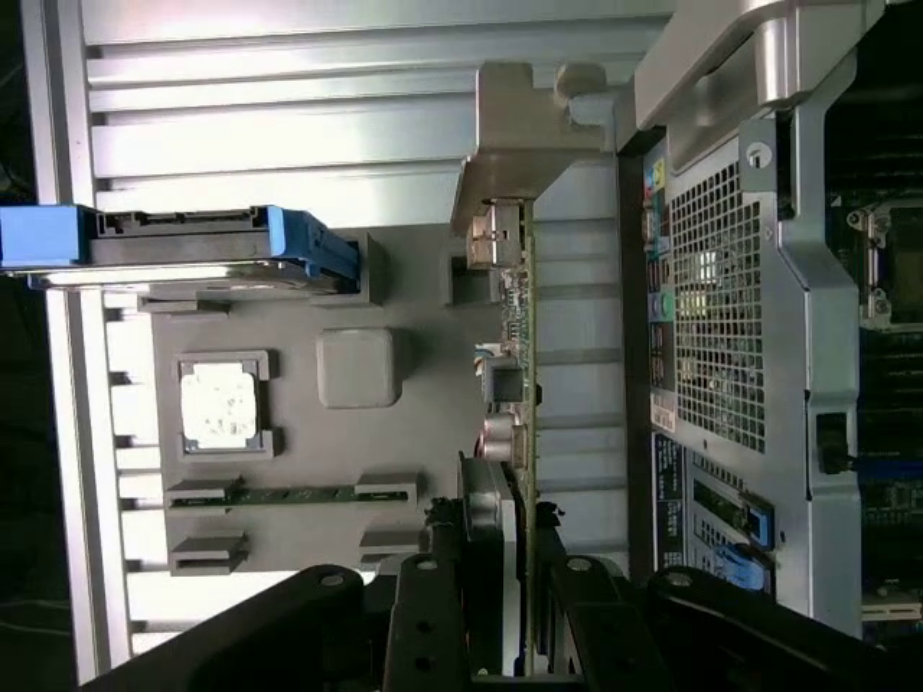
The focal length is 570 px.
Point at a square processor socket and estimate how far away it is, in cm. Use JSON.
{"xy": [222, 397], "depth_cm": 33.1}
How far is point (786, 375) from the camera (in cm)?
19.0
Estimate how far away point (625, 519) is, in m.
0.35
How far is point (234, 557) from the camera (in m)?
0.34
